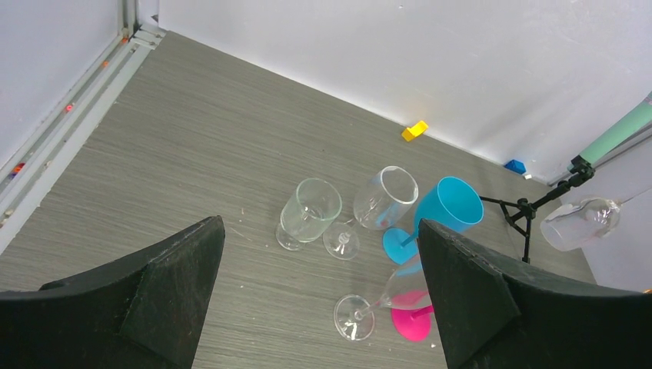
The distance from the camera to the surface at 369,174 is 68.1 cm.
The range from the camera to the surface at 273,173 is 58.5 cm.
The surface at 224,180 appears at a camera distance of 53.6 cm.
